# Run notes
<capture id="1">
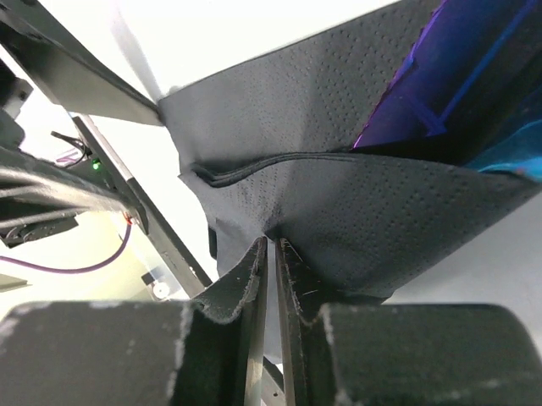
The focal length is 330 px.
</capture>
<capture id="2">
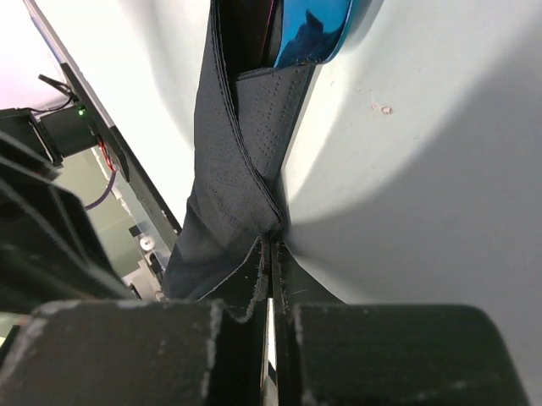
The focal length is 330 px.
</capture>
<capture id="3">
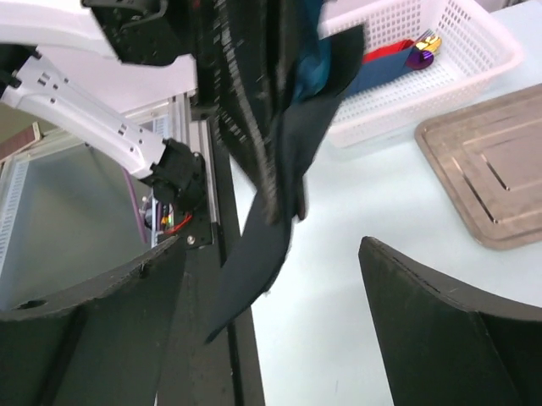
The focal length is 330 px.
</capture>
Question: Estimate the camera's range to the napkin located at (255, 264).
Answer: ~0.193 m.

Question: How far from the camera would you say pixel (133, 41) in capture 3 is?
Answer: ~0.272 m.

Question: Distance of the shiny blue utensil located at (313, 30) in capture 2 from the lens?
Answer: ~0.065 m.

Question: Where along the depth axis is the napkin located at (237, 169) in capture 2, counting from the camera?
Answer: ~0.126 m.

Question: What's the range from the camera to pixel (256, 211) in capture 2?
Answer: ~0.135 m.

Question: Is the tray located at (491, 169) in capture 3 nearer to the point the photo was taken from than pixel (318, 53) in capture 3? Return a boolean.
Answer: False

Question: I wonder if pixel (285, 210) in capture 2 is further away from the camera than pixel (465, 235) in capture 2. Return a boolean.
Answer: True

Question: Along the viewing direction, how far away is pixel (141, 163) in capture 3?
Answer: ~0.484 m.

